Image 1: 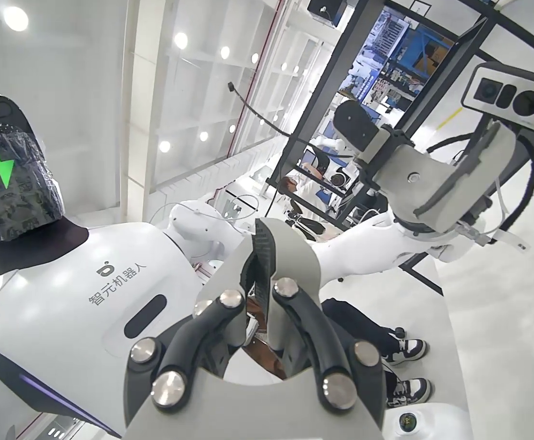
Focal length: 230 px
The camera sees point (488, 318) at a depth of two hundred eighty-nine millimetres.
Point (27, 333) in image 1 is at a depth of two hundred thirty-five millimetres.
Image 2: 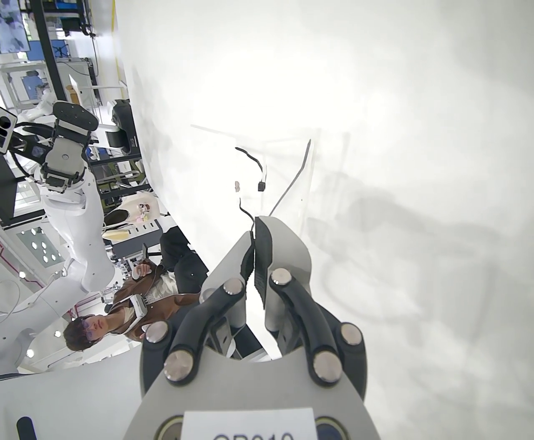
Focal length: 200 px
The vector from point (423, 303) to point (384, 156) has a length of eighty-one millimetres.
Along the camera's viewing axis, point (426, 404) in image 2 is one hundred nineteen millimetres out.
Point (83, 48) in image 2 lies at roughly three thousand one hundred ninety-nine millimetres from the camera.
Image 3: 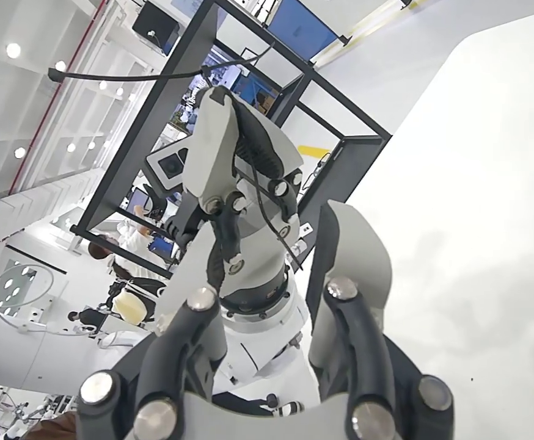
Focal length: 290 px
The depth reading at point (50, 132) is four thousand one hundred seventy-one millimetres.
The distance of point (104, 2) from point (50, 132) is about one thousand nine hundred seventy-two millimetres.
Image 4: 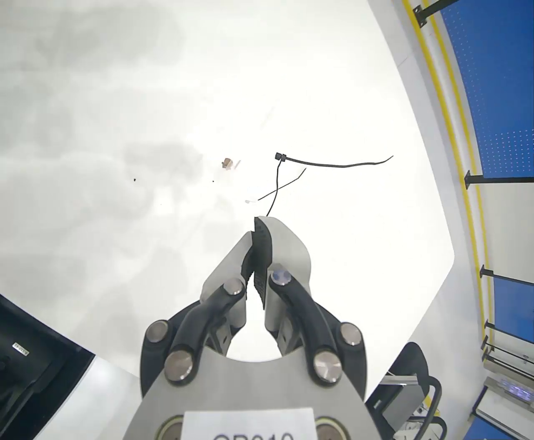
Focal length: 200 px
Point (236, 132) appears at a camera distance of two hundred twenty-six millimetres.
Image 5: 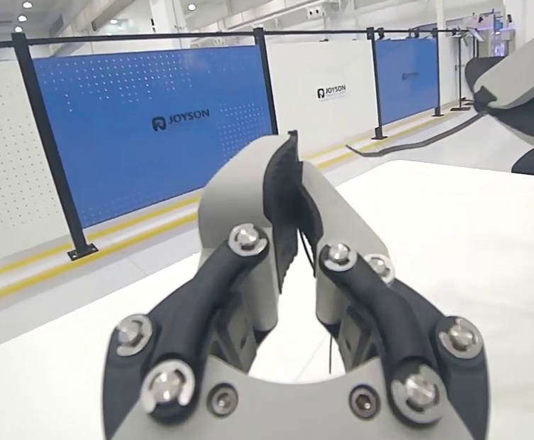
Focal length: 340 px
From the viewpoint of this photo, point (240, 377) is sixty-nine millimetres away.
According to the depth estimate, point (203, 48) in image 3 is eight hundred ninety-one millimetres from the camera.
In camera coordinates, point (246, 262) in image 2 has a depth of ninety-nine millimetres.
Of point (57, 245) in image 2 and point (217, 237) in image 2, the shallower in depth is point (217, 237) in image 2.
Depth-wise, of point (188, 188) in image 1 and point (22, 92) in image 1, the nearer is point (22, 92) in image 1.
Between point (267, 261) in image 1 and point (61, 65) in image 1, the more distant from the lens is point (61, 65) in image 1.
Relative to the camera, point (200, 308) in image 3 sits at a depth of eighty-five millimetres.
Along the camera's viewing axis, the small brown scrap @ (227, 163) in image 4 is two hundred twenty-six millimetres out.
